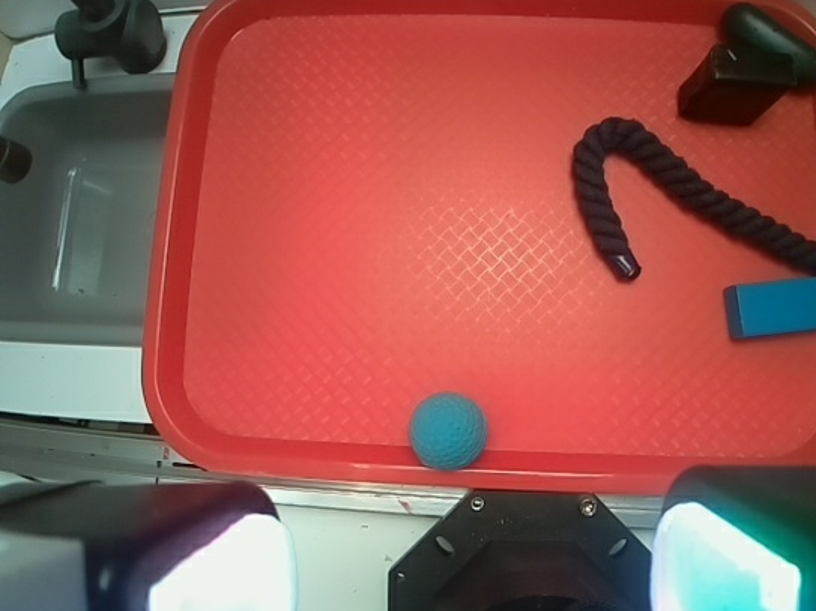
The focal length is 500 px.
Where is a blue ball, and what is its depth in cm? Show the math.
Pixel: (448, 431)
Edge pixels: (409, 432), (487, 432)
Apparent size = 487 − 409 = 78 px
Real size ≈ 4.0 cm
Distance from the camera = focal length × real size / apparent size = 500 × 4.0 / 78 = 25.6 cm
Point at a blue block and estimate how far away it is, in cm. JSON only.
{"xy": [782, 307], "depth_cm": 26.6}
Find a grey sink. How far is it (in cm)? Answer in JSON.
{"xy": [75, 209], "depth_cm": 29.4}
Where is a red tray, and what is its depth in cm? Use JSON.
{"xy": [167, 267], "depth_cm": 27.3}
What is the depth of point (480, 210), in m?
0.286
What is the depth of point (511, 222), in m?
0.285
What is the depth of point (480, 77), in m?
0.294
